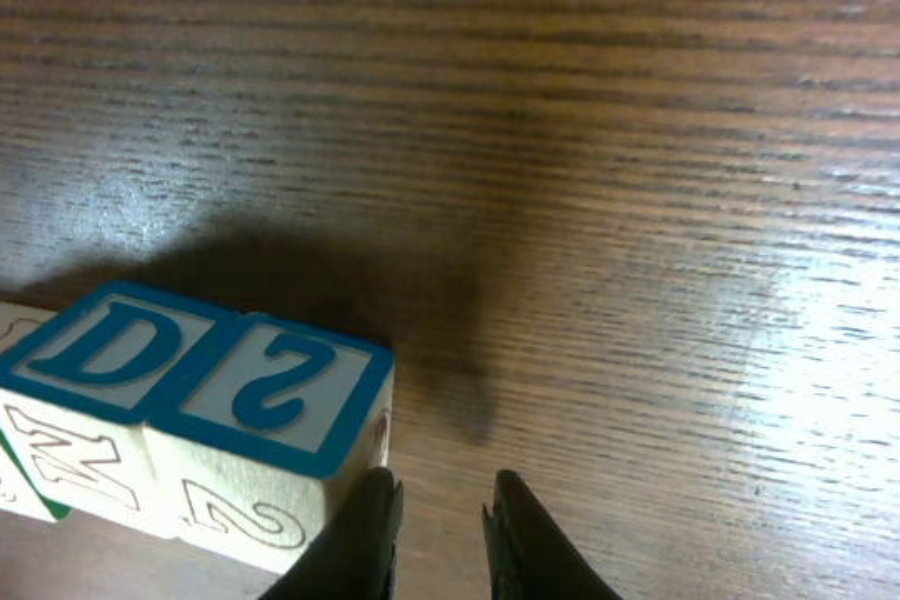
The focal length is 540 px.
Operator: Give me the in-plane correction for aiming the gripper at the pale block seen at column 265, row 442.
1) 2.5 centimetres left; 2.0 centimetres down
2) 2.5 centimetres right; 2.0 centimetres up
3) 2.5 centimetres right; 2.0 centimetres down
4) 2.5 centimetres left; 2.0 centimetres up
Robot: 4
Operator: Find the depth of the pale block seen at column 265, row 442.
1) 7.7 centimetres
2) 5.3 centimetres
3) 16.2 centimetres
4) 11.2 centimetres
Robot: 1
